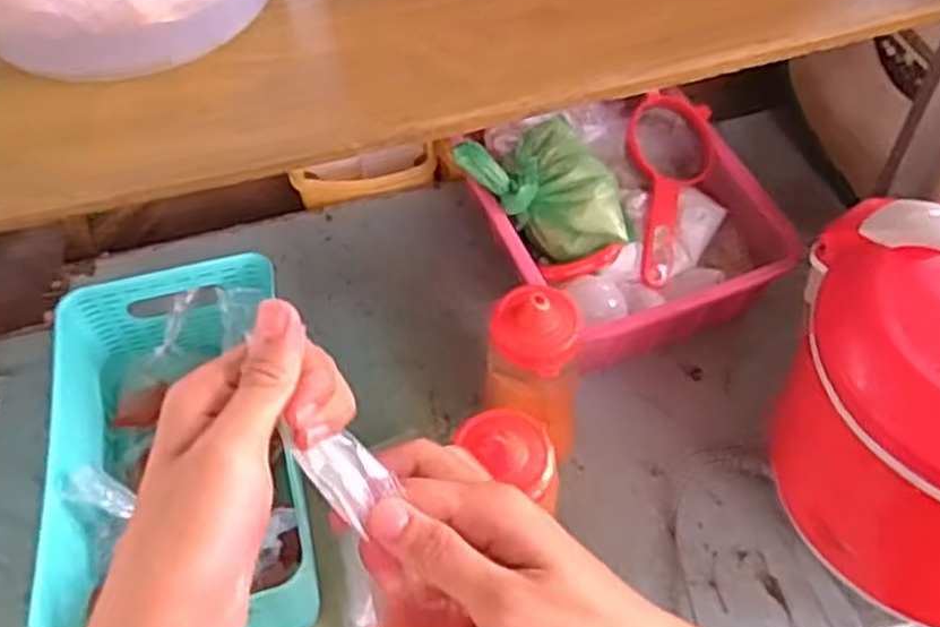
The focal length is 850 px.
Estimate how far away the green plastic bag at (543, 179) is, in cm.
71.4
